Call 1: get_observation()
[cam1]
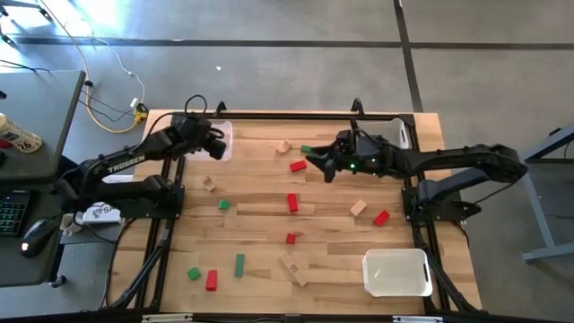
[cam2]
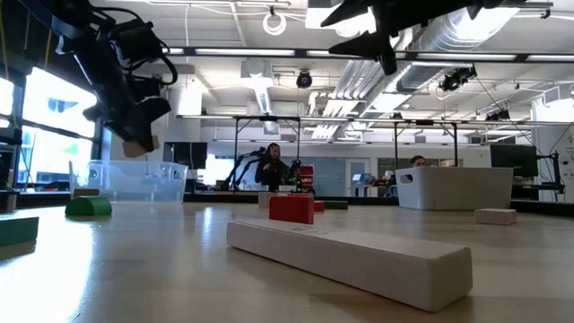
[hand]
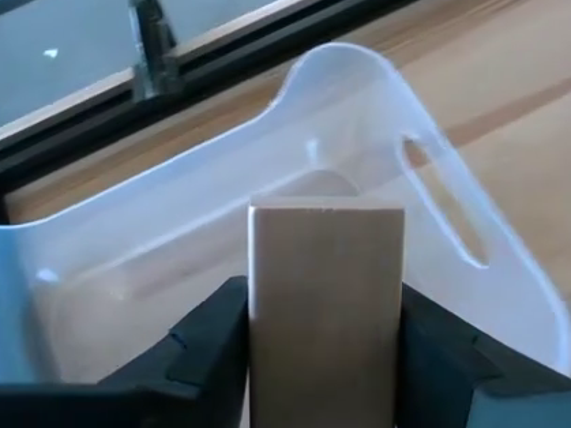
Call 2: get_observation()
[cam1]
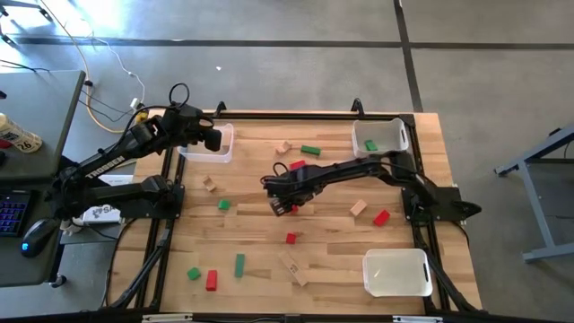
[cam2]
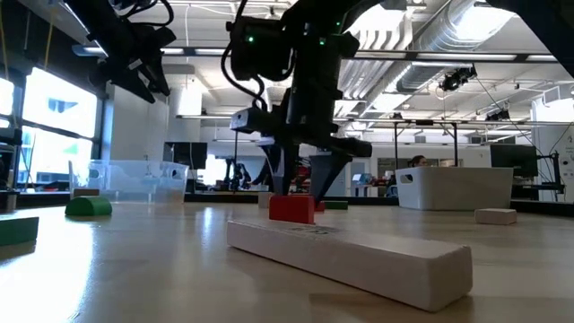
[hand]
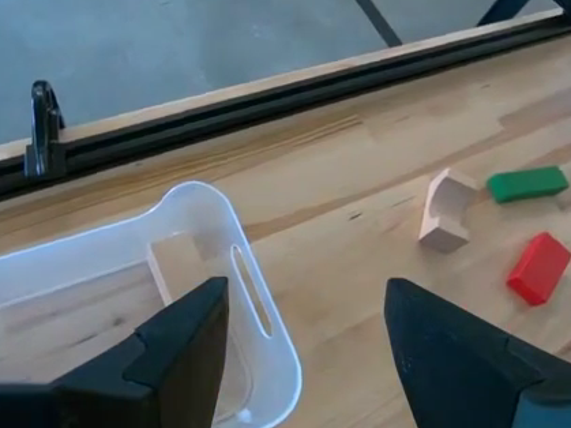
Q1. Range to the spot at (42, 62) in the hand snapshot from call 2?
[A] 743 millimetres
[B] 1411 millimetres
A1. B

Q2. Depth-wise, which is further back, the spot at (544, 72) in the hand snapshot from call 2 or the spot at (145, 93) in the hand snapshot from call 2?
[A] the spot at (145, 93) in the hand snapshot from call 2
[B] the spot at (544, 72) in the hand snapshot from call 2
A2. A

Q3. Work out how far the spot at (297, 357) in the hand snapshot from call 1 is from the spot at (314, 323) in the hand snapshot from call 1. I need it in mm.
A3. 7 millimetres

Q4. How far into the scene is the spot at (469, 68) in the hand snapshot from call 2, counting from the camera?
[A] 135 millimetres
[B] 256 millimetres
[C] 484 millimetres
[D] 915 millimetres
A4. C

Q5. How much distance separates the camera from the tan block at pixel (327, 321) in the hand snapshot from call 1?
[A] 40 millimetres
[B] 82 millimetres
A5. B

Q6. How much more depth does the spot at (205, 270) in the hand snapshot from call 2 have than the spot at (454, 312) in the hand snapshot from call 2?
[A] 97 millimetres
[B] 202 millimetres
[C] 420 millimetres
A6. B

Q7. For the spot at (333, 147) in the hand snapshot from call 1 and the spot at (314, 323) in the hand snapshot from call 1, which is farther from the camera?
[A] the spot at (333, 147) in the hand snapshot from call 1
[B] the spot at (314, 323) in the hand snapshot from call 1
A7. A

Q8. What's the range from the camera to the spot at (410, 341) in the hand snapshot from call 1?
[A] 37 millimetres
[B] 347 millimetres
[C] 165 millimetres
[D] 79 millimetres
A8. D

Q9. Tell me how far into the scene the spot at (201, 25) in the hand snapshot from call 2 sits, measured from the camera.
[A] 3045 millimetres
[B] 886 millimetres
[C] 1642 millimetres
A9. C

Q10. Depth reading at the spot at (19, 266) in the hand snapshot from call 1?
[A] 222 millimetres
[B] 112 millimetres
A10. A

